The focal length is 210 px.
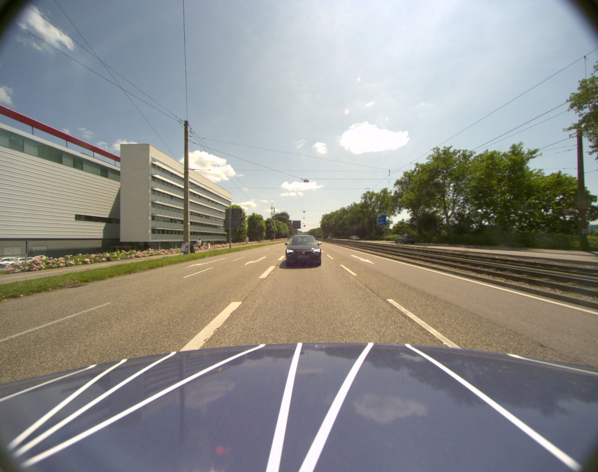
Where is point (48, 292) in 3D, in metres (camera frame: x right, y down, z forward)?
(-8.24, 1.78, 6.88)

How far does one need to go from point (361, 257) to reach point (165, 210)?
6136 centimetres

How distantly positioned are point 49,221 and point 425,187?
76.5 metres

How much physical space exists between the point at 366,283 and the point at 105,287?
9.61m

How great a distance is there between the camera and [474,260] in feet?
40.3

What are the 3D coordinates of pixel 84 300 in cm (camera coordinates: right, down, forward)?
(-626, 180, 609)

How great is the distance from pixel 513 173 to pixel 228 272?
35844mm

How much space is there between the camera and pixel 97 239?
56711mm

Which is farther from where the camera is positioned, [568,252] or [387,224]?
[387,224]

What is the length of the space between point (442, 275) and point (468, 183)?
98.1 feet

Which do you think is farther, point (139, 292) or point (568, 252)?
point (568, 252)

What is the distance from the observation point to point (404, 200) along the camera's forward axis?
3954 centimetres

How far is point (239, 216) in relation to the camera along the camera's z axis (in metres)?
28.0

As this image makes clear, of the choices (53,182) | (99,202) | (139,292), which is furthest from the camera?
(99,202)

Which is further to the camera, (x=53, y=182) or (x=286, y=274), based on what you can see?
(x=53, y=182)

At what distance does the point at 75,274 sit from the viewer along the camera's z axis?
9.36m

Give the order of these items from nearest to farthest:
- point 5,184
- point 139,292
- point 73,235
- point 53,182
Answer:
point 139,292, point 5,184, point 53,182, point 73,235

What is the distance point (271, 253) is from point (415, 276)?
15318mm

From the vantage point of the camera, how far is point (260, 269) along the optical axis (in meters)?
10.9

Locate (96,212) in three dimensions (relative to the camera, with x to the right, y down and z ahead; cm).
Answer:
(-5455, -692, 5633)

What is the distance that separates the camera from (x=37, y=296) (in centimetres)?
655

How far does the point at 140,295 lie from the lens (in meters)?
6.54

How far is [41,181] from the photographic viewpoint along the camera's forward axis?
44583 mm
